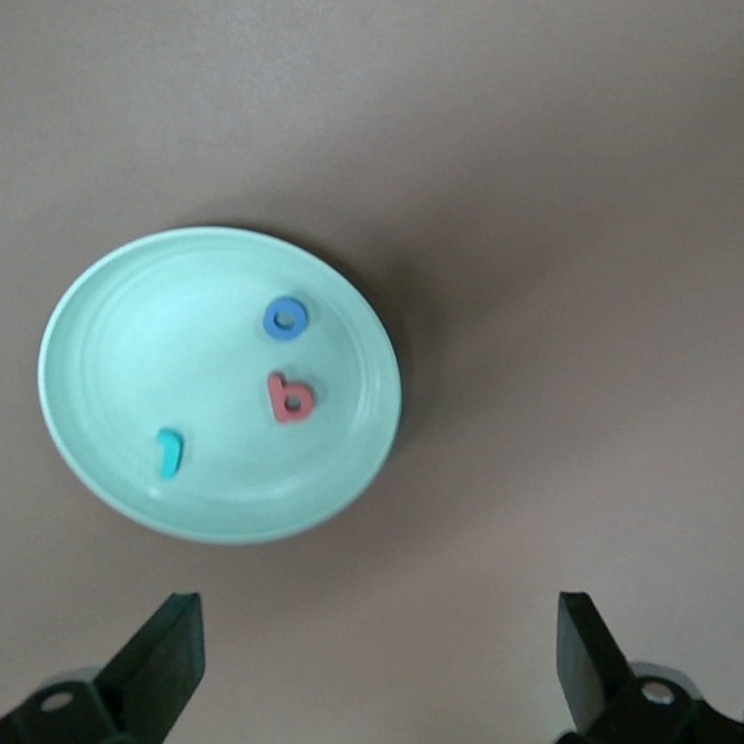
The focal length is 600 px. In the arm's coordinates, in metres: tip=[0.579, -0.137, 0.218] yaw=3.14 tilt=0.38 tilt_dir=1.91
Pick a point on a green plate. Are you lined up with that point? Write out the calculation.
Green plate: pixel (104, 357)
Spot straight below the gripper: (353, 335)
Offset right in the image ≈ -0.142 m
Offset up in the image ≈ -0.005 m
Image right, in the arm's axes = (cos(yaw), sin(yaw)) = (cos(3.14), sin(3.14)) = (-1.000, 0.002)
Image up, in the arm's axes = (-sin(yaw), cos(yaw)) = (-0.002, -1.000)
Move = offset right · image right + offset up · image up = -0.142 · (-1.000, 0.002) + (-0.005) · (-0.002, -1.000) = (0.142, 0.005) m
Target = tip + move = (0.579, -0.137) + (0.142, 0.005) = (0.721, -0.132) m
Distance to move = √(0.142² + 0.005²) = 0.142 m
Lined up (within 0.02 m)? 0.142 ≥ 0.02, so no
